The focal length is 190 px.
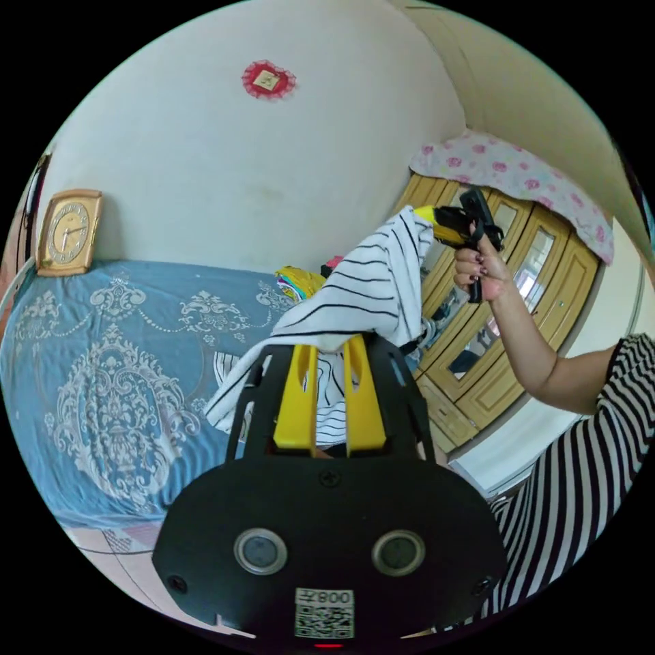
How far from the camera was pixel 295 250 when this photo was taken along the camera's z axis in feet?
4.507

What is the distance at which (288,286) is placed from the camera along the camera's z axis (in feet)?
3.899

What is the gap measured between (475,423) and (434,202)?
1.945m

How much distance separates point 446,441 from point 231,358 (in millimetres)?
1930

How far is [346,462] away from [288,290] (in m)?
1.212

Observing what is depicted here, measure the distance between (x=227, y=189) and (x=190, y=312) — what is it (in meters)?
0.718

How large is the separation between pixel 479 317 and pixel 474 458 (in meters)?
1.225

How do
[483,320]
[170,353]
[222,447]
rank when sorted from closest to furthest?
[222,447] < [170,353] < [483,320]

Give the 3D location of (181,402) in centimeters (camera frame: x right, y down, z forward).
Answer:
(-39.7, 18.6, 40.6)

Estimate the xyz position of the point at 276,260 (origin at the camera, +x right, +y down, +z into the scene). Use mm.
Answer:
(-391, -538, 1328)

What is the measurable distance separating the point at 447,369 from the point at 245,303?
1604mm

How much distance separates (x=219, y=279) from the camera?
958 millimetres

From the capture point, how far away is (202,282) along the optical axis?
85.8cm

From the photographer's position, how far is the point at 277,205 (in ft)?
3.404

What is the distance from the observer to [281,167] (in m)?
0.869

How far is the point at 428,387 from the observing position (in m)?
1.595

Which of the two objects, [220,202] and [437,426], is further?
[437,426]

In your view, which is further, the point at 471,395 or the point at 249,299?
the point at 471,395

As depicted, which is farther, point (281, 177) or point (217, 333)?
point (281, 177)

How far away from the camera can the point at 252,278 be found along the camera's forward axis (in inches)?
45.84

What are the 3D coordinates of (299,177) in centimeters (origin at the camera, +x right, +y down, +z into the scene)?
(-19.1, -99.4, 97.8)

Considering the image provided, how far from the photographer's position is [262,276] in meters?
1.263

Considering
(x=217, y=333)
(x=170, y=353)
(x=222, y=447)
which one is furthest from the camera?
(x=217, y=333)
